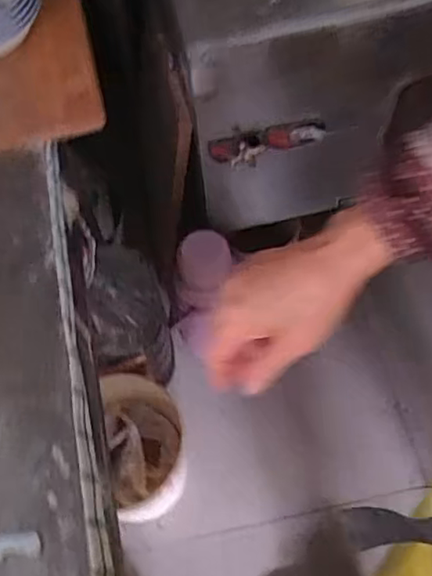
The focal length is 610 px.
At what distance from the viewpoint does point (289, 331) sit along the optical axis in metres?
0.438

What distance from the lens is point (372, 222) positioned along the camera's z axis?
403 mm

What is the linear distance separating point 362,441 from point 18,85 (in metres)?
0.995

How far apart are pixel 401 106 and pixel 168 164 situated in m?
0.601

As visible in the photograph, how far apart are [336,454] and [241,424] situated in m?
0.211

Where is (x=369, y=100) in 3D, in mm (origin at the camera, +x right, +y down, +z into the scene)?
(245, -300, 1003)

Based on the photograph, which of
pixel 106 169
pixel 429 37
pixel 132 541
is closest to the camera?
pixel 429 37

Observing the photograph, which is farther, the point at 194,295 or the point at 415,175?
the point at 194,295

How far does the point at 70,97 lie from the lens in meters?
0.752

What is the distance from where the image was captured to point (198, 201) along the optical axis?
1.606m

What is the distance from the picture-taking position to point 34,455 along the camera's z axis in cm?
56.0

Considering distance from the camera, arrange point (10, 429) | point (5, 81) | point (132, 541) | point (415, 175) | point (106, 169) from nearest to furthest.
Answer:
point (415, 175) < point (10, 429) < point (5, 81) < point (132, 541) < point (106, 169)

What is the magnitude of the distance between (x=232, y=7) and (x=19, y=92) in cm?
30.5

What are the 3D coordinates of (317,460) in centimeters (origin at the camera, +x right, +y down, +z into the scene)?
(21.5, 36.8, 133.4)

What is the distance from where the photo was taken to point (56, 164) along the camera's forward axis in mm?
748

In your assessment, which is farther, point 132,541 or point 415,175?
point 132,541

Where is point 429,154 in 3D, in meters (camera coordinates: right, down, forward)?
(0.136, -0.085, 0.403)

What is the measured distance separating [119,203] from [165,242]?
188 millimetres

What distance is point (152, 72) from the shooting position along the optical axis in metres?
1.275

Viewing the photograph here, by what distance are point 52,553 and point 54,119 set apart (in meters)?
0.500

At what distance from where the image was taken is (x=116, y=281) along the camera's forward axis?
45.75 inches

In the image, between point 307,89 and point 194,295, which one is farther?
point 194,295

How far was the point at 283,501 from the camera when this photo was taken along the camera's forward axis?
1.319m
